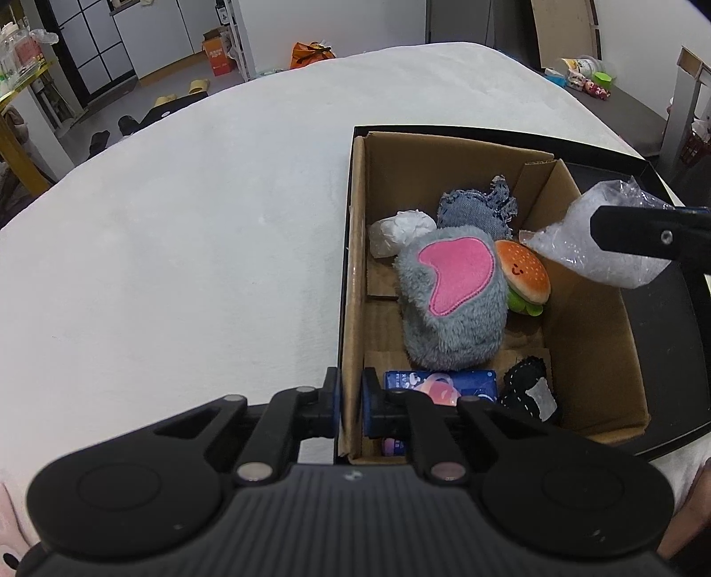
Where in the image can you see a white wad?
(400,231)

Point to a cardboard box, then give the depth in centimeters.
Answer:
(591, 351), 15.5 centimeters

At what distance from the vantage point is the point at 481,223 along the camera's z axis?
223 mm

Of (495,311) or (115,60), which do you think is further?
(115,60)

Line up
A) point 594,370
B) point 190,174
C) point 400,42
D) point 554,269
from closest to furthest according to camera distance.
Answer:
point 594,370
point 554,269
point 190,174
point 400,42

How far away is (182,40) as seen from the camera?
1614 mm

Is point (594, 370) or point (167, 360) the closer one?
point (594, 370)

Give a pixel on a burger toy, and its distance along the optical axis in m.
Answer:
(525,275), 0.199 m

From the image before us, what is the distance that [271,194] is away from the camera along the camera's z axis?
1.084ft

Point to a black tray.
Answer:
(667, 337)

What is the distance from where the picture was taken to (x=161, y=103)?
1365mm

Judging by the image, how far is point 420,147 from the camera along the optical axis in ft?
0.662

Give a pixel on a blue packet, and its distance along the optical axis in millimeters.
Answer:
(440, 386), 180 millimeters

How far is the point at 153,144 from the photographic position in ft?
1.414

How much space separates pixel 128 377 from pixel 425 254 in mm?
263

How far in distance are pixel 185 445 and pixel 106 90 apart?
3322 mm

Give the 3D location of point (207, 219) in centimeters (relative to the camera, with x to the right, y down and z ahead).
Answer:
(-14.8, -8.0, 32.3)

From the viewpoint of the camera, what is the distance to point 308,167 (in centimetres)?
34.7

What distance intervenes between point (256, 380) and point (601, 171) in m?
0.451

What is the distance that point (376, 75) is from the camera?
465 millimetres

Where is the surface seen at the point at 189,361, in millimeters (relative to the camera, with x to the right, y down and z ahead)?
(-129, 54, 244)

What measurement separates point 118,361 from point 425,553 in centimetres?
30.8
